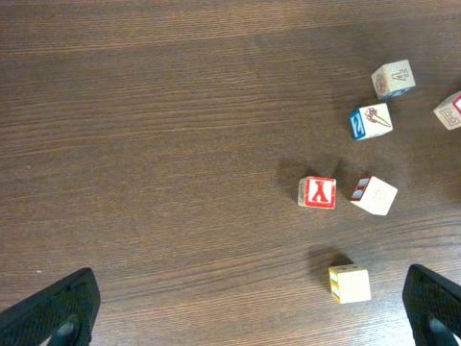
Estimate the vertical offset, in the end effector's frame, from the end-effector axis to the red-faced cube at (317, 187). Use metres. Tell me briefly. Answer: Move 0.078 metres down.
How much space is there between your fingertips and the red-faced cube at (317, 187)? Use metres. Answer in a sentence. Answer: The Euclidean distance from the gripper fingertips to the red-faced cube at (317, 187) is 0.227 metres.
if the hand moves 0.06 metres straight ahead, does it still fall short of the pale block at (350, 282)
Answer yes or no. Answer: yes
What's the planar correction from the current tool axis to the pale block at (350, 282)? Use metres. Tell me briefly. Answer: It's 0.095 metres to the right and 0.157 metres down.
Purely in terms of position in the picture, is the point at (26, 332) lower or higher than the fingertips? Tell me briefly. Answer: The point at (26, 332) is lower in the picture.
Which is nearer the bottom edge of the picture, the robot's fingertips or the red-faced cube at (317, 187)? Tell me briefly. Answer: The robot's fingertips are closer to the bottom edge than the red-faced cube at (317, 187).
